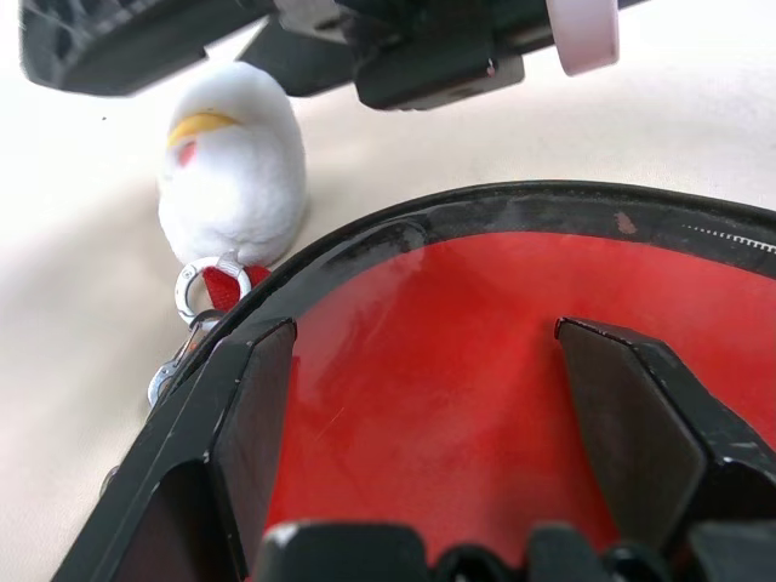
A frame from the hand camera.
- Is the breadth of the small white plush charm smaller than 8 centimetres? True or false?
- true
- Give the depth of the small white plush charm relative to the camera. In centimetres, please. No need to be exact.
- around 14 centimetres
